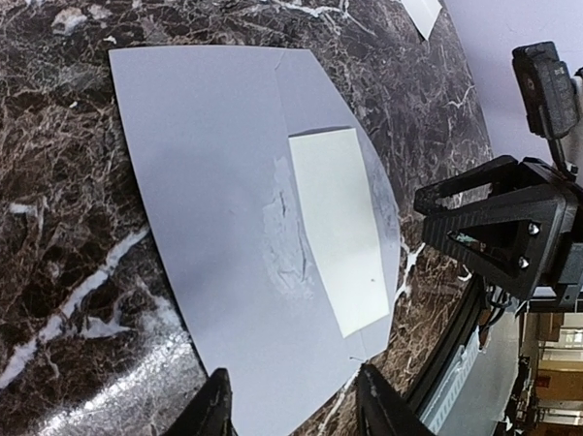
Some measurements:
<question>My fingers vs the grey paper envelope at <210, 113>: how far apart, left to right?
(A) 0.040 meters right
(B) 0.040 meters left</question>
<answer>B</answer>
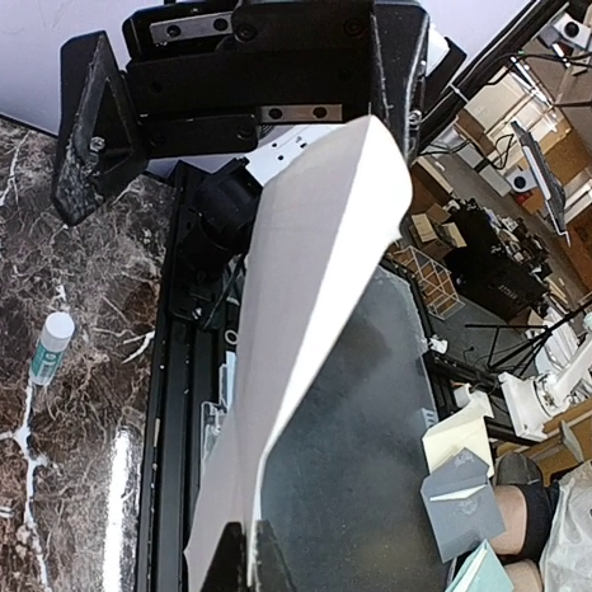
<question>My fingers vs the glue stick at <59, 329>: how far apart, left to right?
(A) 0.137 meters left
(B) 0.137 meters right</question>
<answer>A</answer>
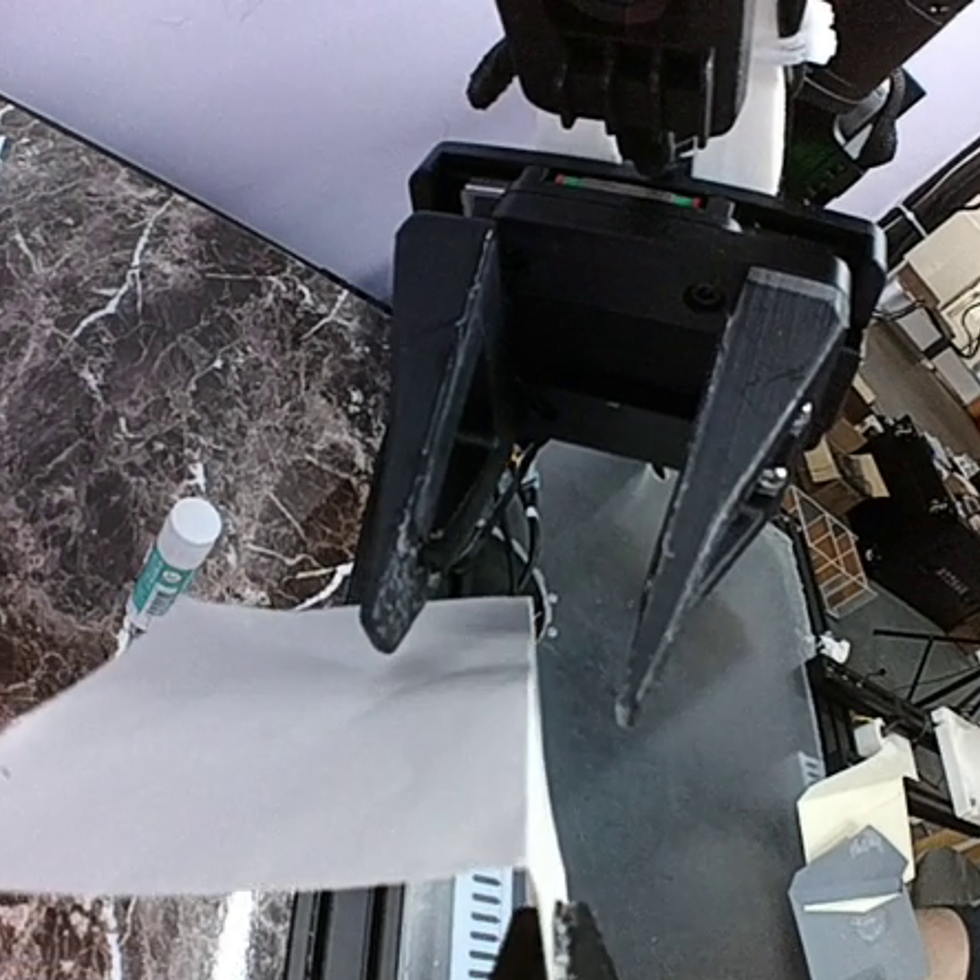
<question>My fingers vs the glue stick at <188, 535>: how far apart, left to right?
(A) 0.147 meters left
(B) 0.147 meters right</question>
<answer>A</answer>
